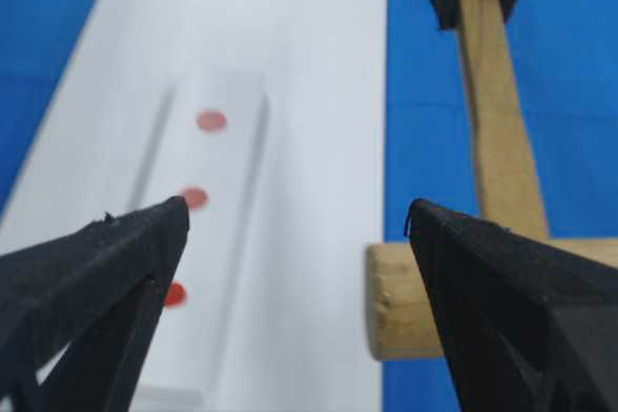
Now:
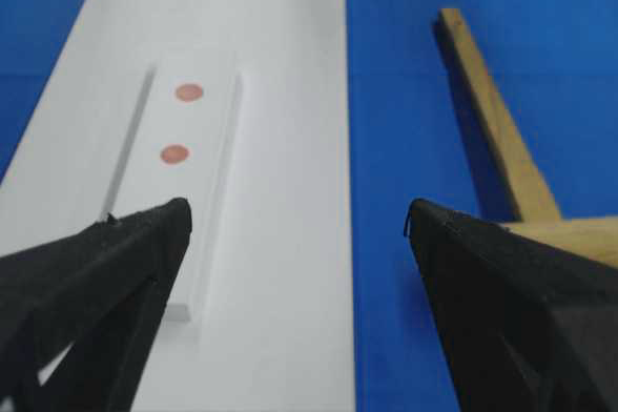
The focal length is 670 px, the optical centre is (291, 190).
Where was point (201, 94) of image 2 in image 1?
[224, 123]
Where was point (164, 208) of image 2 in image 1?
on the gripper
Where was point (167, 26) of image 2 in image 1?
[189, 30]
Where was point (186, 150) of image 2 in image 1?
[205, 195]
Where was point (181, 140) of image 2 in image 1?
[200, 180]
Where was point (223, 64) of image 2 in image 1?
[249, 88]
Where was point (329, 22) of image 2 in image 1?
[366, 36]
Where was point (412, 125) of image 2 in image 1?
[452, 168]
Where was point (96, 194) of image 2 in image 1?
hidden
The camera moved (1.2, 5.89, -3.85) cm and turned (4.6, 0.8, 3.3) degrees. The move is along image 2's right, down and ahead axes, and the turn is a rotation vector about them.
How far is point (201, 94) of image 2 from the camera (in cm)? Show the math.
Match in image 1: (224, 123)
Lens distortion: small
Corrected for the turn = (224, 123) rotated by (-4.6, -0.8, -3.3) degrees = (213, 181)
Shift in y = 181 - 94 = 87 px
Pixels from centre = 181 - 190 = -9 px
Depth = (focal length * move down - pixels from centre * move ahead) / shift = (670 * 5.89 - (-9) * (-3.85)) / 87 = (3946.3 - 34.65) / 87 = 3911.65 / 87 = 45.0 cm
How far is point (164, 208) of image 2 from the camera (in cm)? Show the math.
Match in image 1: it moves with the camera, so can't triangulate
Depth ≈ 15.1 cm
